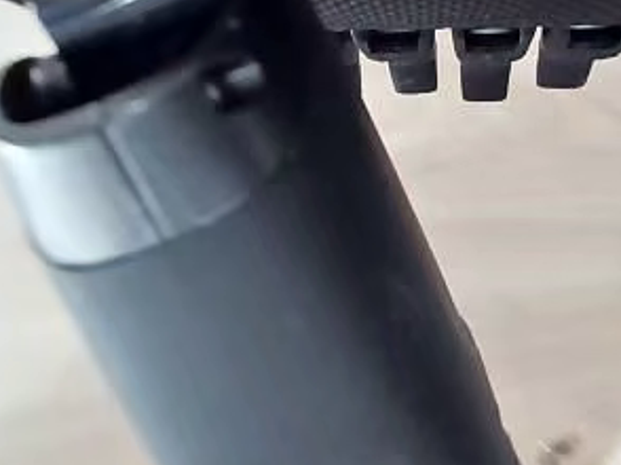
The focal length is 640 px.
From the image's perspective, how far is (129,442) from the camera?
0.302 m

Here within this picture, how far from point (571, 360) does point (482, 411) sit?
46.6 centimetres

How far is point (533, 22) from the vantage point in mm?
75

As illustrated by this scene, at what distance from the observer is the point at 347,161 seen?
0.060 metres

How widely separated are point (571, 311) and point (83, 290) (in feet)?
1.536

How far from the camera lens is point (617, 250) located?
0.475 m

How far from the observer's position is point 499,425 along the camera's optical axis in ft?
0.266

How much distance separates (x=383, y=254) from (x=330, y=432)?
1.7cm

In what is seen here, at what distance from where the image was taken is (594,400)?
1.781ft

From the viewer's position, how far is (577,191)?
418 mm

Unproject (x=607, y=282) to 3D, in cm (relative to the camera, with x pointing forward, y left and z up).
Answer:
(48.4, -23.4, -4.0)

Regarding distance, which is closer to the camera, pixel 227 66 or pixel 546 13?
pixel 227 66

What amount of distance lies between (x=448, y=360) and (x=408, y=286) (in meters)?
0.011

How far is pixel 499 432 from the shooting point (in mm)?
80

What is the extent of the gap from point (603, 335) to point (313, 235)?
1.701 feet

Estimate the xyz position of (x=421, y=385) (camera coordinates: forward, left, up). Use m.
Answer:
(0.067, -0.012, -0.016)

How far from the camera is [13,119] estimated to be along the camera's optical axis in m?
0.055

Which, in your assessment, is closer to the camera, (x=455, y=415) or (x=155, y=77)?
(x=155, y=77)

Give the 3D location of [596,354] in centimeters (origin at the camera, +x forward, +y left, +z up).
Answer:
(51.7, -23.8, -10.1)

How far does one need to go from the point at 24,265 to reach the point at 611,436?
21.62 inches
